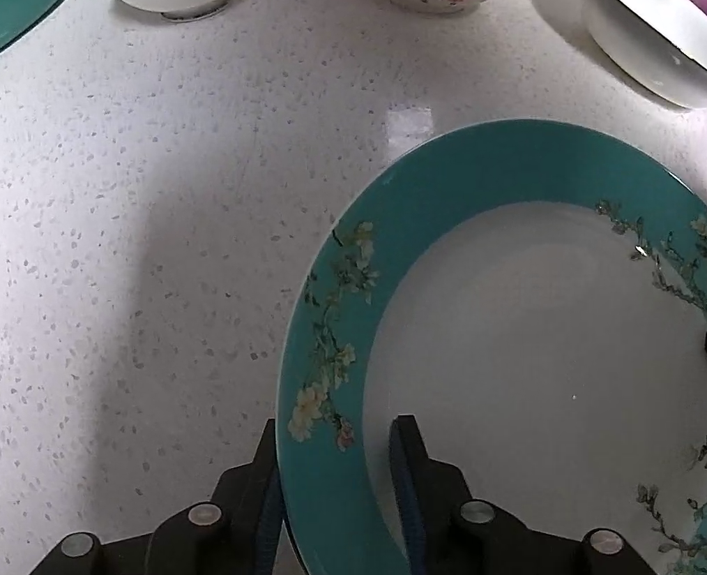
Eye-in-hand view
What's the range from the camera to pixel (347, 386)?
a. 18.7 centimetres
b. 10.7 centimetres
b.
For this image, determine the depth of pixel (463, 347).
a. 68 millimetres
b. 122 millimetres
b.
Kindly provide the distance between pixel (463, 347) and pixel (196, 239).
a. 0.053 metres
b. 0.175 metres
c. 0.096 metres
c.
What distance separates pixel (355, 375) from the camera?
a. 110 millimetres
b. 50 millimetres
a.
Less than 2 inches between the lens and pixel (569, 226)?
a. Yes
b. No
b.
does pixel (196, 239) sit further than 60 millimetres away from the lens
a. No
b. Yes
b.
